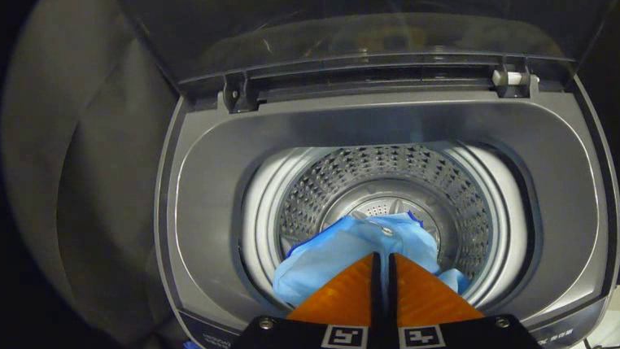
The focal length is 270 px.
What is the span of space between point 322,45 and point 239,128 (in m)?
0.107

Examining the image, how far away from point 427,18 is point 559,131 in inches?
5.88

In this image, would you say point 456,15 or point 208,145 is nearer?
point 456,15

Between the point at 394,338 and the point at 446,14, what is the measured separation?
0.226 meters

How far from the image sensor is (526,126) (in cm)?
15.9

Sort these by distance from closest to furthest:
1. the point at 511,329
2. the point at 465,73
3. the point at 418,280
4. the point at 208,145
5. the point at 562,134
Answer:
the point at 511,329, the point at 418,280, the point at 562,134, the point at 465,73, the point at 208,145

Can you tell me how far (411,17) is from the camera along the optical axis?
15.7 cm

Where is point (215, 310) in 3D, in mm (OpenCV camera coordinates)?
(-85, 122, 175)

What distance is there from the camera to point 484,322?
6.0 cm

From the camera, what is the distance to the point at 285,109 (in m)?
0.206

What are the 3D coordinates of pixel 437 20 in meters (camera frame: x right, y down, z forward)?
(0.089, -0.135, 0.153)

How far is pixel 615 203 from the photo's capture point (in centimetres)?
10.3

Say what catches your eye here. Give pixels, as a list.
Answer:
- drum [465,200]
- washing machine [205,233]
- blue cloth [343,246]

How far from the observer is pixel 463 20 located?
145 millimetres

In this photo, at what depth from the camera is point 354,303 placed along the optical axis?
96 millimetres

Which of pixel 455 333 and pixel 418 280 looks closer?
pixel 455 333

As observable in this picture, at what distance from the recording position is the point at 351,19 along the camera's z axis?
172mm

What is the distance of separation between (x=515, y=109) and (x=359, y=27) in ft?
0.478
